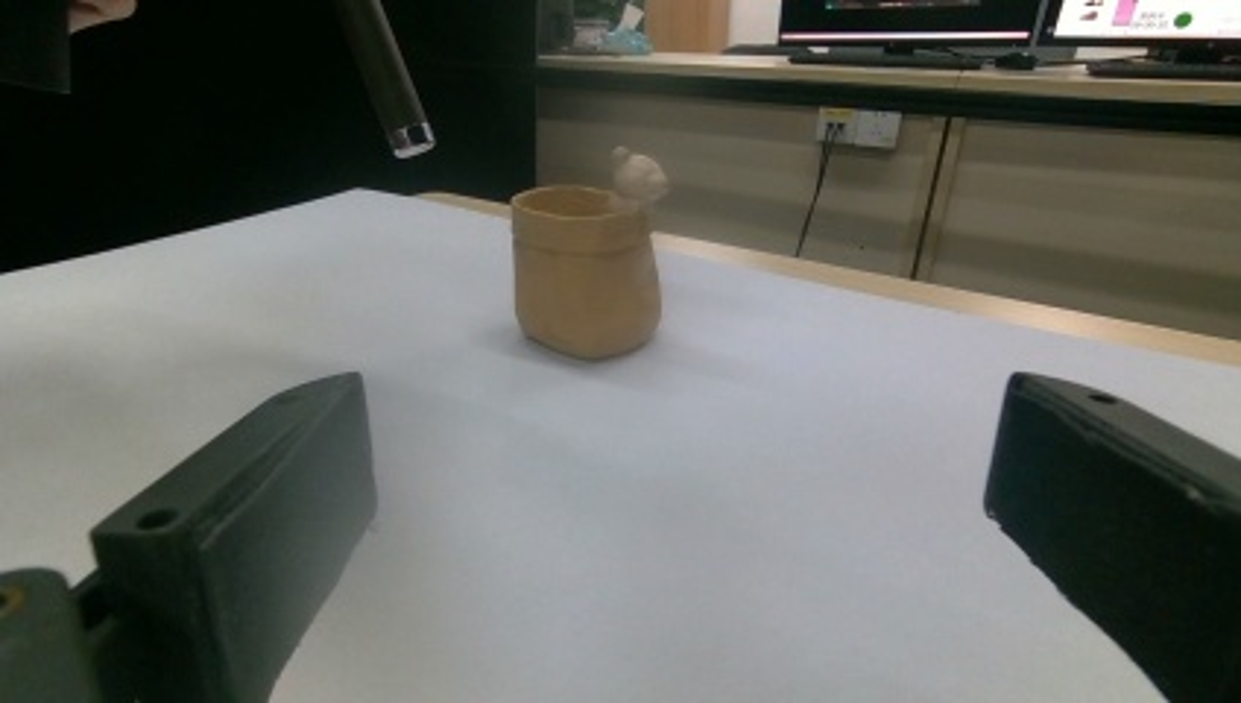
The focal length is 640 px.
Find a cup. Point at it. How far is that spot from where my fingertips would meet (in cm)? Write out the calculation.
Where the fingertips would meet: at (669, 399), depth ≈ 11.2 cm
Cup: at (586, 270), depth ≈ 32.3 cm
Ahead = object depth − fingertip depth = 32.3 − 11.2 = 21.1 cm
Right of the fingertips ≈ -2.5 cm
Down from the fingertips ≈ -5.0 cm
Straight-line distance = √(ahead² + right² + down²) = √(21.1² + (-2.5)² + (-5.0)²) = 21.8 cm
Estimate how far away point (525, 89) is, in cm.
141.2
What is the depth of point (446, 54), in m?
1.223
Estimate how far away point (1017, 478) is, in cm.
8.5
